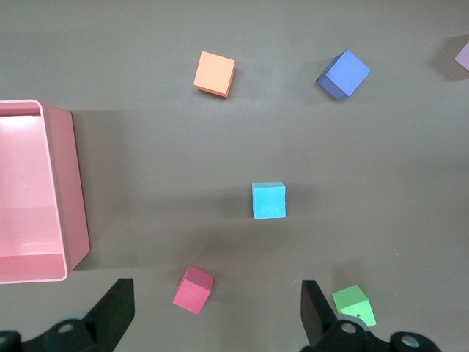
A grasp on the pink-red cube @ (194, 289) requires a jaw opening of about 2.4in.
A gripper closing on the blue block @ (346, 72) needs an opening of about 3.0in.
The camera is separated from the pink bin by 23.7in.
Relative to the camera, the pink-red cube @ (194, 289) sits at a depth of 22.2in.
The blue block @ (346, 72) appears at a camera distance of 19.6in.
